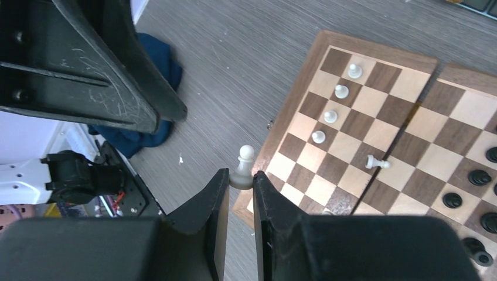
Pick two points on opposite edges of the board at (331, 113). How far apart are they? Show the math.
Physical span ≈ 14.0 cm
Edge pixels: (290, 91), (389, 145)
Span in pixels = √((389 − 290)² + (145 − 91)²) = 113 px
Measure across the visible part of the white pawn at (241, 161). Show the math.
Physical span ≈ 2.5 cm
Edge pixels: (240, 189), (242, 146)
Span in pixels = √((242 − 240)² + (189 − 146)²) = 43 px
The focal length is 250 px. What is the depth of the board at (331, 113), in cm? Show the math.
Depth = focal length × physical span ÷ span in pixels = 250 × 14.0 ÷ 113 = 31.0 cm
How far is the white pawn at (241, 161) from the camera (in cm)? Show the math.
Depth = focal length × physical span ÷ span in pixels = 250 × 2.5 ÷ 43 = 14.5 cm
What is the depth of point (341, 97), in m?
0.311
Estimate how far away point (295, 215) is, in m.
0.079
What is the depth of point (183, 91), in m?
0.484
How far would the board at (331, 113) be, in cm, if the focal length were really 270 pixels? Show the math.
Depth = focal length × physical span ÷ span in pixels = 270 × 14.0 ÷ 113 = 33.5 cm
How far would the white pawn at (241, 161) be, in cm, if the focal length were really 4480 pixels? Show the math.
Depth = focal length × physical span ÷ span in pixels = 4480 × 2.5 ÷ 43 = 260.5 cm
